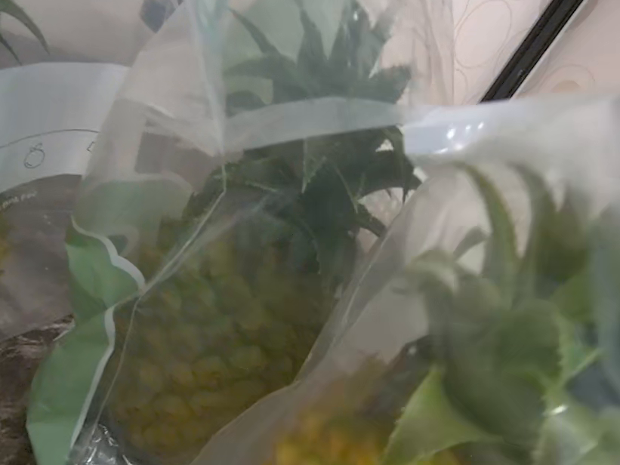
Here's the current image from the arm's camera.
Question: What's the range from the camera to the surface at (50,103)? Give it in inches. Round it. Digits only.
Answer: 8

Question: Which of the surface at (575,39) and the surface at (35,425) is at the greater distance from the camera?
Answer: surface at (575,39)

Question: At what distance from the camera does the surface at (75,90) appear? Give it in inches. Round it. Digits only.
Answer: 8

Question: nearer the camera? the surface at (195,368) or the surface at (595,50)
Answer: surface at (195,368)

Question: Is the surface at (479,71) in excess of 74 inches from the lens? (yes/no)
Answer: no

